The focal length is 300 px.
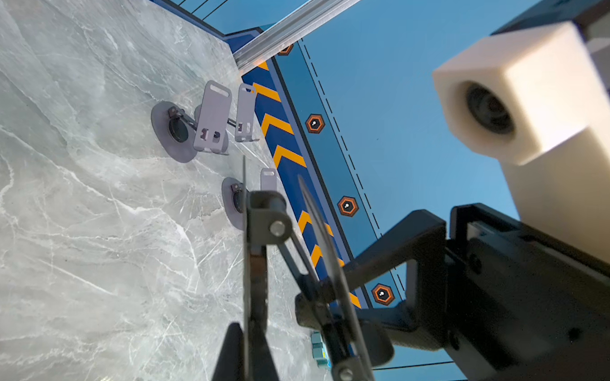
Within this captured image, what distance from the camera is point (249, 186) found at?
522mm

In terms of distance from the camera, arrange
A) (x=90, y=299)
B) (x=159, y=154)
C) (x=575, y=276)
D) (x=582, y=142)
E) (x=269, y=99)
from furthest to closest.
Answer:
(x=269, y=99)
(x=159, y=154)
(x=90, y=299)
(x=575, y=276)
(x=582, y=142)

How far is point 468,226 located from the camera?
17.5 cm

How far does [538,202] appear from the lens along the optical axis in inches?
5.46

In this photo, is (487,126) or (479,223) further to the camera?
(479,223)

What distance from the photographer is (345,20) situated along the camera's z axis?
0.671 m

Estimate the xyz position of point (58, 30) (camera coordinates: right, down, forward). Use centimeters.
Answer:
(-24.3, -14.9, 24.7)

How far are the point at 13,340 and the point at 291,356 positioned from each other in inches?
14.70

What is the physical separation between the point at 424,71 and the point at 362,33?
147 mm

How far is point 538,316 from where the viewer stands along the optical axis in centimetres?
13.1

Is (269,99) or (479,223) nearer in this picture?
(479,223)

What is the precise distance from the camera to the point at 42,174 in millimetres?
200

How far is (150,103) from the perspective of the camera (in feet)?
1.125

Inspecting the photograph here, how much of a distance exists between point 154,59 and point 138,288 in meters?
0.293

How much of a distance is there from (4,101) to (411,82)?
0.662 meters

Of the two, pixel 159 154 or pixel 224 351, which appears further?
pixel 159 154

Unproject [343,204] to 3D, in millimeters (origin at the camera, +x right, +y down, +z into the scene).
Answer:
(80, 27, 722)

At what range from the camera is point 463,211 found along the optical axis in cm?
18.0

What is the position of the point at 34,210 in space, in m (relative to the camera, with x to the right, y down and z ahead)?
(-0.199, 0.014, 0.189)

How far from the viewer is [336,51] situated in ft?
2.245

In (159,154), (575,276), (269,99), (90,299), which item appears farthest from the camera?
(269,99)

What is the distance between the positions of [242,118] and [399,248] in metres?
0.339

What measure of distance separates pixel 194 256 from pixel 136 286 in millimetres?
86
